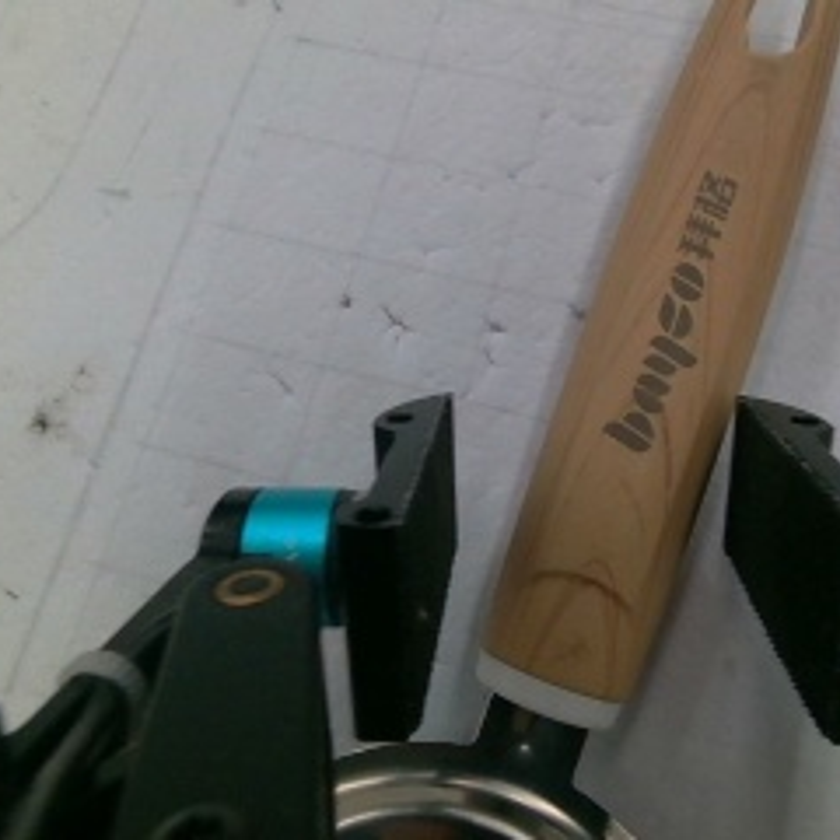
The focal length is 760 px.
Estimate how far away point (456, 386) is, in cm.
12.2
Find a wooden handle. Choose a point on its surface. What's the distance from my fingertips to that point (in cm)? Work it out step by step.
Where the fingertips would meet: pixel (586, 470), depth ≈ 11.4 cm
Wooden handle: pixel (666, 341), depth ≈ 10.0 cm
Forward = object depth - fingertip depth = 10.0 - 11.4 = -1.4 cm
Right of the fingertips ≈ 0.9 cm
Down from the fingertips ≈ -1.8 cm
Distance = sqrt(forward^2 + right^2 + down^2) = sqrt((-1.4)^2 + 0.9^2 + (-1.8)^2) = 2.5 cm
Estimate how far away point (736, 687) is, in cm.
11.0
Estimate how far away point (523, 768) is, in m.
0.10
